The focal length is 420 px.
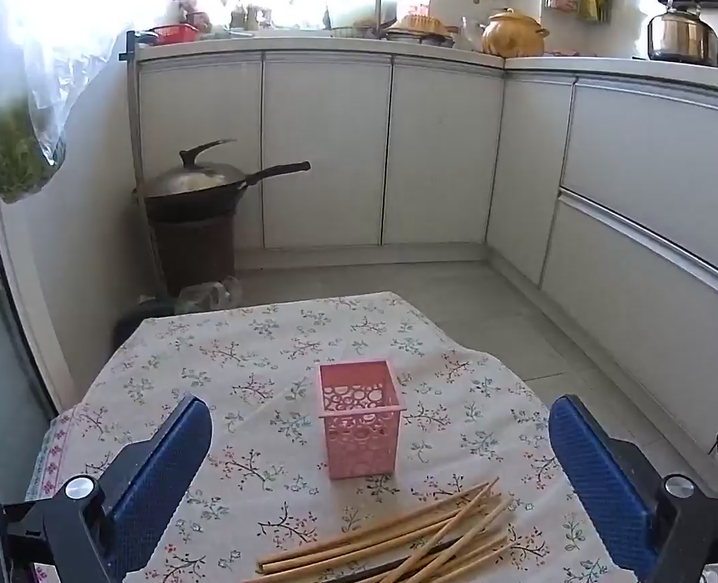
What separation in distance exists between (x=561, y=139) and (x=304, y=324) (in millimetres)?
877

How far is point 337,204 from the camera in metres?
1.361

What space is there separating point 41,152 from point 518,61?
130.6 cm

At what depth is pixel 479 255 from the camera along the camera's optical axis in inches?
61.25

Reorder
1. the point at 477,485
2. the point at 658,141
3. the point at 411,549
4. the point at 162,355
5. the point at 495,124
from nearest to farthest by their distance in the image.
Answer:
the point at 411,549, the point at 477,485, the point at 162,355, the point at 658,141, the point at 495,124

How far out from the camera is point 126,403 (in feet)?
1.525

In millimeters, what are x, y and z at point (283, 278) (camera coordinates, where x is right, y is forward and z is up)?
(-254, 1383, 42)

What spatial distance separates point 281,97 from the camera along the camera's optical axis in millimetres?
1160

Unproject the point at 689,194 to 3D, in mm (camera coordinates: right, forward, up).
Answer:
(640, 609, 188)

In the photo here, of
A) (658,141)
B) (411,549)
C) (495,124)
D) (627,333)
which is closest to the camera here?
(411,549)

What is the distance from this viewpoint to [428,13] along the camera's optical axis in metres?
1.549

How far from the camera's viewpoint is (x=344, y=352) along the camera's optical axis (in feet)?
1.929

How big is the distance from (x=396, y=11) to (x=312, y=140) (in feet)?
2.831

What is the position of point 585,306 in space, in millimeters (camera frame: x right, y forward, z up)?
(590, 981, -42)

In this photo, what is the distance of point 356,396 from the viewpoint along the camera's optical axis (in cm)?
41.9

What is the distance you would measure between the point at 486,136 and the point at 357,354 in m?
1.068

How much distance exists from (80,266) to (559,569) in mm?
978

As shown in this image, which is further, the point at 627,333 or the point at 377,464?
the point at 627,333

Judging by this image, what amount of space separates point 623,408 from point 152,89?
1578mm

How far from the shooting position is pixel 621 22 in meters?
1.169

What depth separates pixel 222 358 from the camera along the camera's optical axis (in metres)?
0.559

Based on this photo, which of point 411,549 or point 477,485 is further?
point 477,485

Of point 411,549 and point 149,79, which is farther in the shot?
point 149,79
